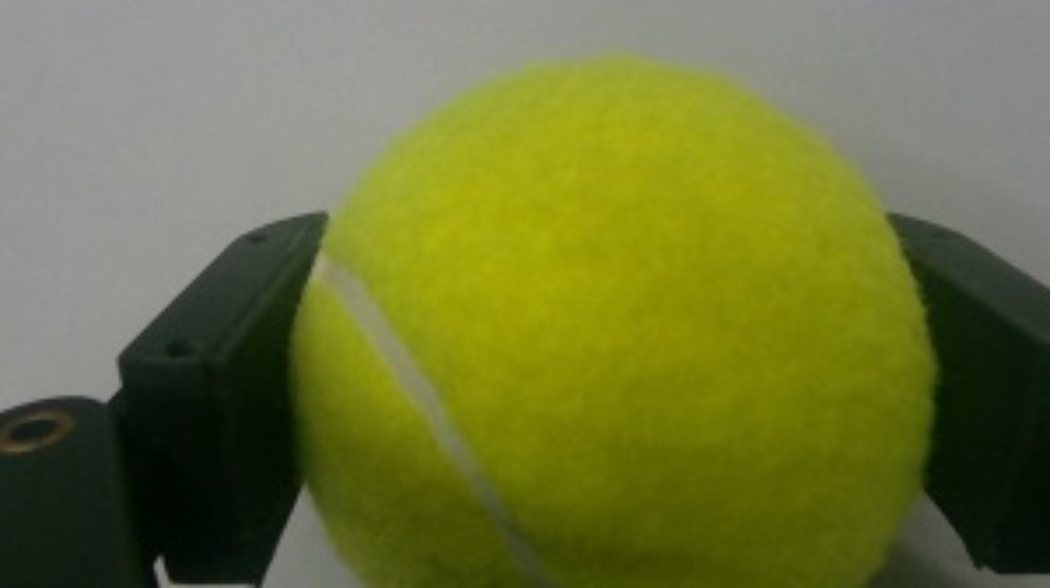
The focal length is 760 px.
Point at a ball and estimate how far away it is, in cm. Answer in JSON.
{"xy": [614, 365], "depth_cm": 6.4}
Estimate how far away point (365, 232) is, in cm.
7.5
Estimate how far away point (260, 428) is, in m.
0.076
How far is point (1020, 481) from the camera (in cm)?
7.2
